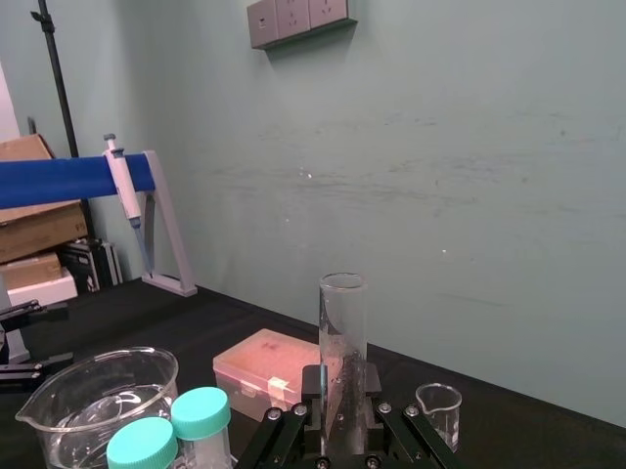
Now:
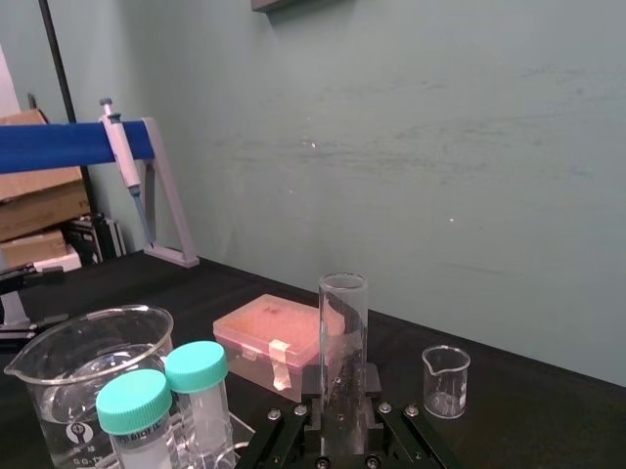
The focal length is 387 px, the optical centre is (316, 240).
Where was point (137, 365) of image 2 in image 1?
[144, 412]
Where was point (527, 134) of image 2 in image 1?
[515, 171]
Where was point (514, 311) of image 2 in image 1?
[506, 340]
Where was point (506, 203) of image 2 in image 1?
[496, 236]
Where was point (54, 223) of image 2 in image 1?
[50, 246]
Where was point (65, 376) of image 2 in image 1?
[71, 418]
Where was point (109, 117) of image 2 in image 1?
[112, 152]
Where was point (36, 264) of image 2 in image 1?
[31, 287]
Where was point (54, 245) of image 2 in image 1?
[49, 268]
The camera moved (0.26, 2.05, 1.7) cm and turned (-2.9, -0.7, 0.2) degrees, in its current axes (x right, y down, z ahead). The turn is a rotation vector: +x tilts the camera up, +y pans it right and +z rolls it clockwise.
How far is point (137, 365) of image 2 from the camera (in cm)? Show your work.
Same point in image 1: (144, 412)
Lens distortion: small
With the camera's turn undone = (144, 412) rotated by (2.9, 0.7, -0.2) degrees = (154, 389)
Disparity in y = 389 - 365 = 24 px
Pixels from centre = 389 - 240 = 149 px
Depth = (focal length × move down - pixels from centre × move ahead) / disparity = (387 × 2.05 - 149 × 1.7) / 24 = (793.35 - 253.3) / 24 = 540.05 / 24 = 22.5 cm
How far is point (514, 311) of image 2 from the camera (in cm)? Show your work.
Same point in image 1: (506, 340)
Lens distortion: small
With the camera's turn undone = (506, 340) rotated by (2.9, 0.7, -0.2) degrees = (510, 319)
Disparity in y = 319 - 311 = 8 px, too small to triangulate
Depth by eye ≈ 68.0 cm
